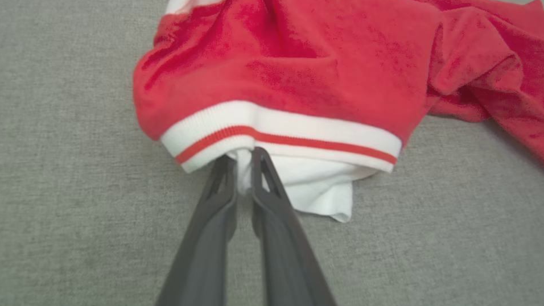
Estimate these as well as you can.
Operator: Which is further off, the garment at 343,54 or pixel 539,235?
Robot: pixel 539,235
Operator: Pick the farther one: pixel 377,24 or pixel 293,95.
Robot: pixel 377,24
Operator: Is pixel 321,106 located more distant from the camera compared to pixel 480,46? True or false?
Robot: False
